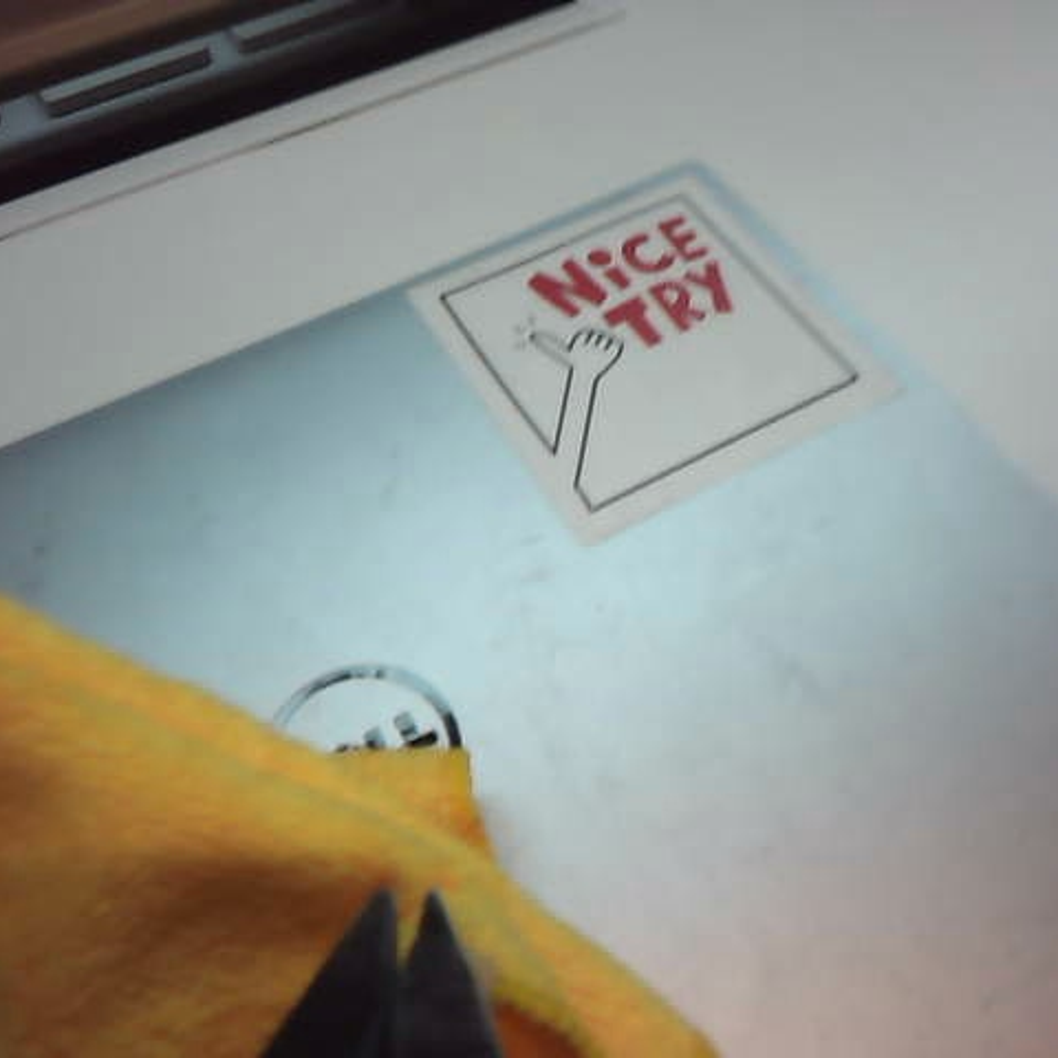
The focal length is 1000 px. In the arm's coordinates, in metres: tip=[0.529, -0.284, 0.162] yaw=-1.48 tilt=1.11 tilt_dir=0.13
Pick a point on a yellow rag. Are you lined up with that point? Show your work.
Yellow rag: at (124, 869)
Spot straight below the gripper: below the picture
Error right in the picture ≈ -0.035 m
Error up in the picture ≈ 0.010 m
Picture right, in the arm's axes = (cos(yaw), sin(yaw)) = (cos(-1.48), sin(-1.48)) = (0.091, -0.996)
Picture up, in the arm's axes = (-sin(yaw), cos(yaw)) = (0.996, 0.091)
Move = error right × picture right + error up × picture up = -0.035 × (0.091, -0.996) + 0.010 × (0.996, 0.091) = (0.007, 0.036) m
Goal = tip + move = (0.529, -0.284) + (0.007, 0.036) = (0.536, -0.248) m
Length of the move = √(0.007² + 0.036²) = 0.037 m
Lined up (within 0.02 m)? 0.037 ≥ 0.02, so no
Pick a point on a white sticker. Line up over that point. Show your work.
White sticker: at (640, 347)
Spot straight below the gripper: below the picture
Error right in the picture ≈ 0.036 m
Error up in the picture ≈ 0.156 m
Picture right, in the arm's axes = (cos(yaw), sin(yaw)) = (cos(-1.48), sin(-1.48)) = (0.091, -0.996)
Picture up, in the arm's axes = (-sin(yaw), cos(yaw)) = (0.996, 0.091)
Move = error right × picture right + error up × picture up = 0.036 × (0.091, -0.996) + 0.156 × (0.996, 0.091) = (0.159, -0.022) m
Goal = tip + move = (0.529, -0.284) + (0.159, -0.022) = (0.688, -0.306) m
Length of the move = √(0.159² + (-0.022)²) = 0.161 m
Lined up to begin with (within 0.02 m)? 0.161 ≥ 0.02, so no
